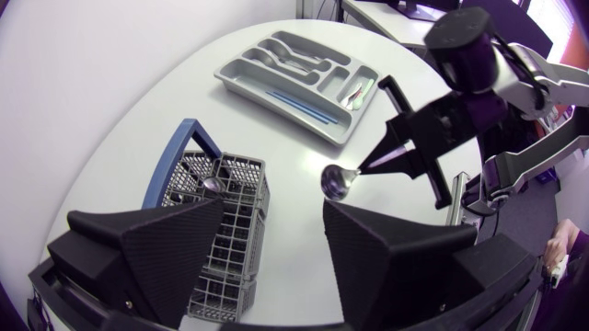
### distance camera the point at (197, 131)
20.9 cm.

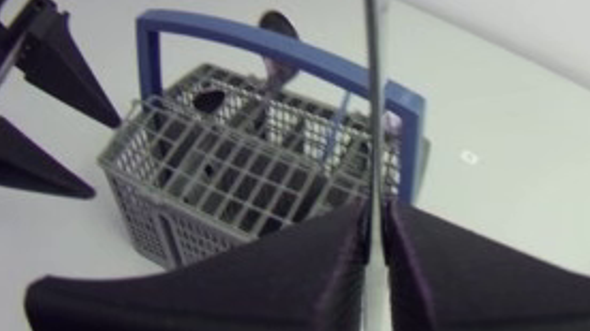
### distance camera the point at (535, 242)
44.5 cm.

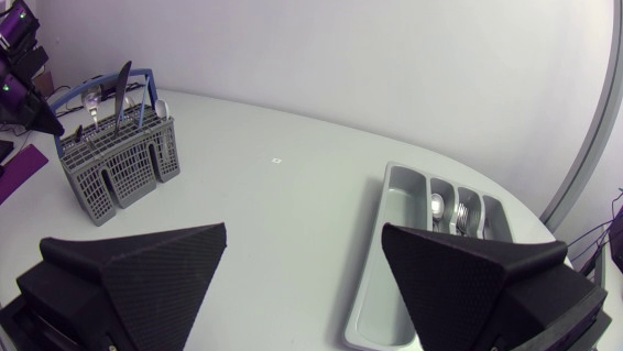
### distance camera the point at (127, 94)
79.1 cm.

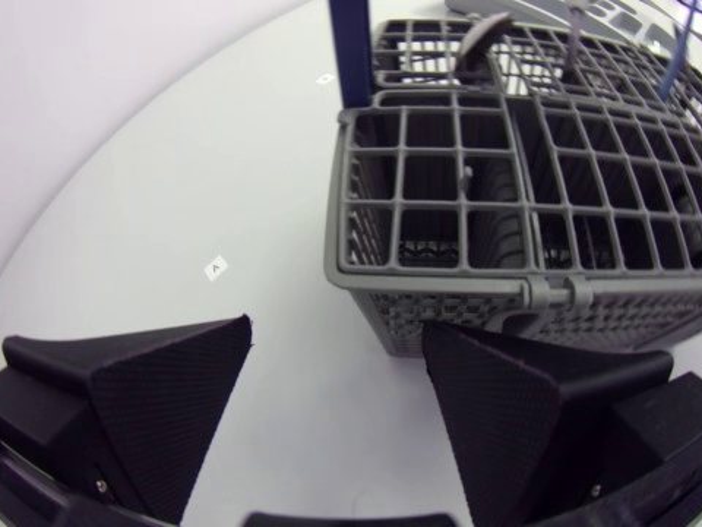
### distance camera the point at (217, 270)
23.8 cm.

